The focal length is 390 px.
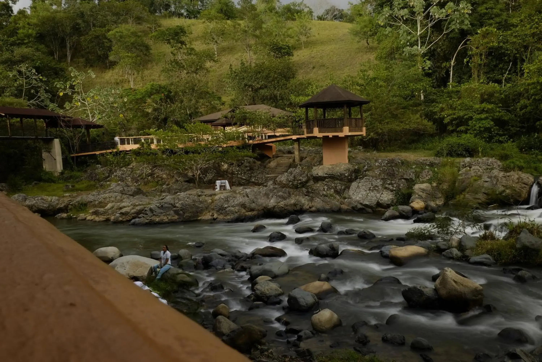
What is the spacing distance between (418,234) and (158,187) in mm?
18864

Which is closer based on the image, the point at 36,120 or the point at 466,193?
the point at 466,193

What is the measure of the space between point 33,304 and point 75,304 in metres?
0.07

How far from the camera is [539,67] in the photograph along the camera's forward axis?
2500cm

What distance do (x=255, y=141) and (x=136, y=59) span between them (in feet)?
113

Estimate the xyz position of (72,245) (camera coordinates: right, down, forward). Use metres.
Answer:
(-0.54, 0.17, 1.06)

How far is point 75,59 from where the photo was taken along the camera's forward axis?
7312cm

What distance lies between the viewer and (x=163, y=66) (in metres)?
48.1

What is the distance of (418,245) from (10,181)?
2846 cm

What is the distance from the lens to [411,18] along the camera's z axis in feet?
129

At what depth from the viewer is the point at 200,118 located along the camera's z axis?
128ft

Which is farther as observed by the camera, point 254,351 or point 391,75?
point 391,75

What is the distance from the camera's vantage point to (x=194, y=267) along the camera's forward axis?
1361cm

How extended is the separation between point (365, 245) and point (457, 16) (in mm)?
28395

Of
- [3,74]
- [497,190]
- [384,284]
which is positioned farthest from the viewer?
[3,74]

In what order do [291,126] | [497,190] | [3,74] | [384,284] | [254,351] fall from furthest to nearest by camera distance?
1. [3,74]
2. [291,126]
3. [497,190]
4. [384,284]
5. [254,351]

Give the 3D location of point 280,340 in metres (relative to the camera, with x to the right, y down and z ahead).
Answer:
(0.20, 3.44, 8.52)

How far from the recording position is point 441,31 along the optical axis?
126 ft

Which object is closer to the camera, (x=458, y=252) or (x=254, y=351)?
(x=254, y=351)

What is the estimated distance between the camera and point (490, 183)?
69.5 feet

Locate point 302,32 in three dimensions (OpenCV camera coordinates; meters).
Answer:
(5.99, -28.02, 74.56)

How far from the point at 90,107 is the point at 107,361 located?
5018cm

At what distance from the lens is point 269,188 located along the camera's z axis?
23391mm
